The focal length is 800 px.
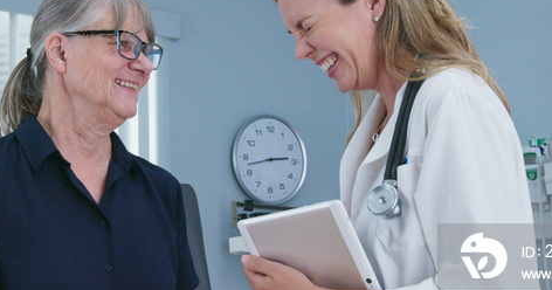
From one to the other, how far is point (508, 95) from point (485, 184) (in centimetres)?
205

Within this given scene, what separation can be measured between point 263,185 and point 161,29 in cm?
87

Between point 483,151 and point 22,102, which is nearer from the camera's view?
point 483,151

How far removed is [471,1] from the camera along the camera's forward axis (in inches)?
133

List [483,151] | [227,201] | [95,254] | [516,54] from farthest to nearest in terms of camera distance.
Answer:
[227,201] → [516,54] → [95,254] → [483,151]

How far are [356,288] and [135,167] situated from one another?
66cm

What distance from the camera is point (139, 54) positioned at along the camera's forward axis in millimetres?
1714

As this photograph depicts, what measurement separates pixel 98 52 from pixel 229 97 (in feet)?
7.11

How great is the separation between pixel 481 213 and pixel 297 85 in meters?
2.98

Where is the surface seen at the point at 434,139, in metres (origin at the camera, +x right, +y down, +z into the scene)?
(0.24, -0.01, 1.24)

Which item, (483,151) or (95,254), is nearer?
(483,151)

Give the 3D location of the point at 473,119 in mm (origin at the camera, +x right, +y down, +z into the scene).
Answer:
(300, -38, 1230)

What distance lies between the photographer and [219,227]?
366 centimetres

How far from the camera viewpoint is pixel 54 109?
5.53ft

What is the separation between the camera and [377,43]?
4.99 ft

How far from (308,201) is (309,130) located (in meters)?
0.37

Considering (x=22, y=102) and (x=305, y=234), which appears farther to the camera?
(x=22, y=102)

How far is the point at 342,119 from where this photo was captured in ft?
13.9

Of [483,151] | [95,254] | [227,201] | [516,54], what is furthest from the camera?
[227,201]

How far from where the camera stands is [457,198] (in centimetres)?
120

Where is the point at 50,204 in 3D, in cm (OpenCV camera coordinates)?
(-44, 12, 155)

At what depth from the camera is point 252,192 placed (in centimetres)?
375

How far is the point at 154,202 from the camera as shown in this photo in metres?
1.76
